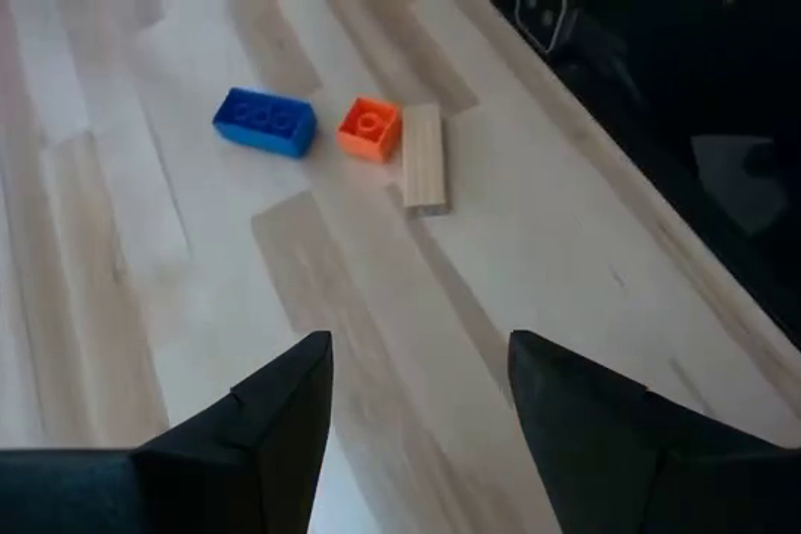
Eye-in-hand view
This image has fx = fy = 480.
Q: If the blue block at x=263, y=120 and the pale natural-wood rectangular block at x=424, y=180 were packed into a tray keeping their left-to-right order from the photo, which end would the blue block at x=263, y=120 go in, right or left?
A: Left.
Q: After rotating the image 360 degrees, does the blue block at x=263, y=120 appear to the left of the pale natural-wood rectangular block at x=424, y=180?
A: Yes.
